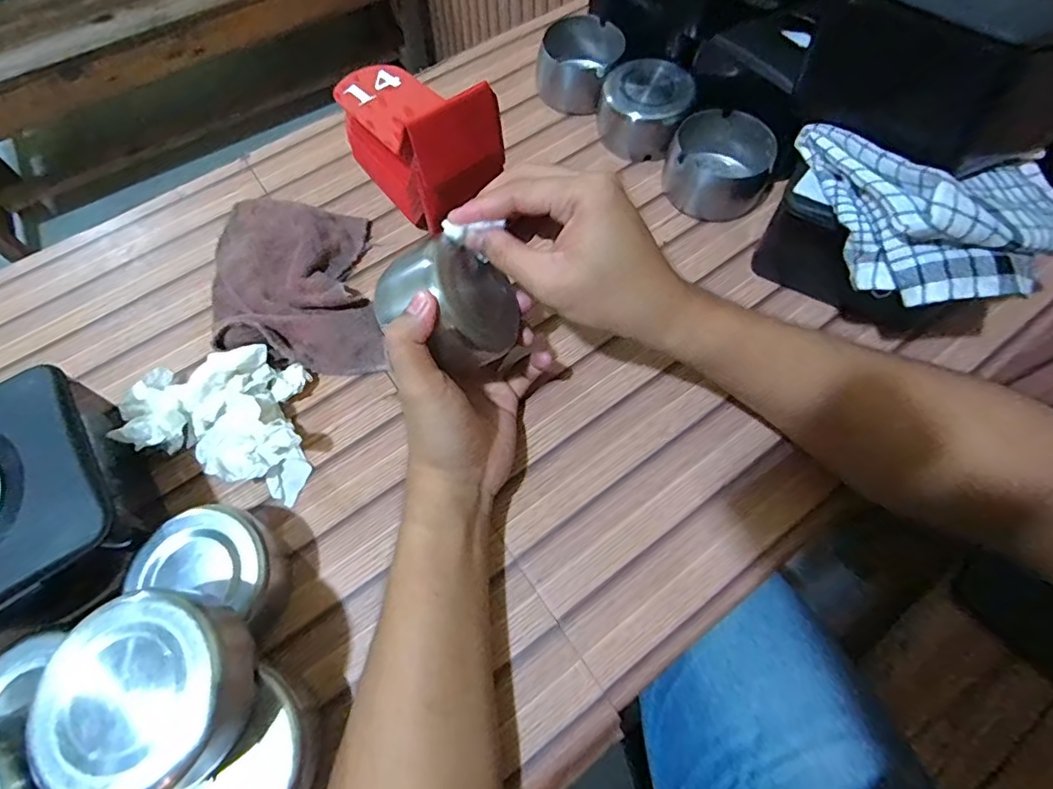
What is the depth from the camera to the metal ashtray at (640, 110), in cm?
49.8
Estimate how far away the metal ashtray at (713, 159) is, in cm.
47.5
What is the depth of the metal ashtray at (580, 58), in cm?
54.4
